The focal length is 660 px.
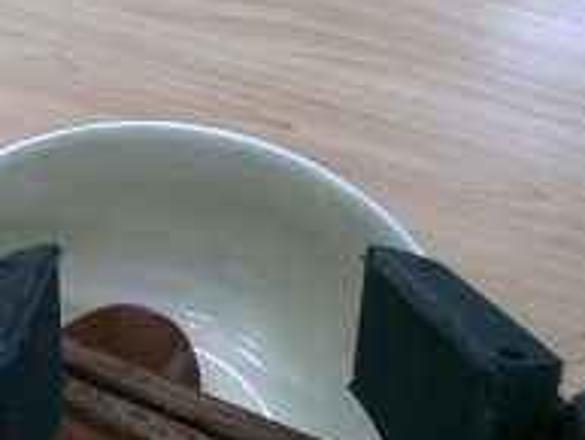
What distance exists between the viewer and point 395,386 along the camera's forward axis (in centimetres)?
9.2

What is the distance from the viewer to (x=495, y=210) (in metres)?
0.261

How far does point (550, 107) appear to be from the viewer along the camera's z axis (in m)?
0.309

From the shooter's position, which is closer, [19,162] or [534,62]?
[19,162]

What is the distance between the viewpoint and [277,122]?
0.268 metres

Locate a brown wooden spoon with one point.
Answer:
(122, 347)

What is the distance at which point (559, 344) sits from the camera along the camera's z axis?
0.228 metres

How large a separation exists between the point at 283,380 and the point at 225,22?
0.188 meters

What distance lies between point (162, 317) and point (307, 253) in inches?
1.76

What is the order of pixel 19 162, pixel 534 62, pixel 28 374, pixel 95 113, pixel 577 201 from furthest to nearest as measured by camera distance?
pixel 534 62, pixel 577 201, pixel 95 113, pixel 19 162, pixel 28 374

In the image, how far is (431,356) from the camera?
0.084 metres

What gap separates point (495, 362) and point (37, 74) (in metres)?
0.235

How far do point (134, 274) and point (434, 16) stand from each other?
8.87 inches

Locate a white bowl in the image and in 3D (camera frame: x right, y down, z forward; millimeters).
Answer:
(153, 195), at (-35, -6, 162)

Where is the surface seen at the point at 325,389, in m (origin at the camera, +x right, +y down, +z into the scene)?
(0.008, 0.042, 0.166)

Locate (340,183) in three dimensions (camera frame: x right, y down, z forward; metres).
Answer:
(0.010, -0.008, 0.154)

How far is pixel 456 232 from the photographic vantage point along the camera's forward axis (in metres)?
0.250

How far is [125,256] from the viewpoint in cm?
17.0

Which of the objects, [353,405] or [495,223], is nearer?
[353,405]
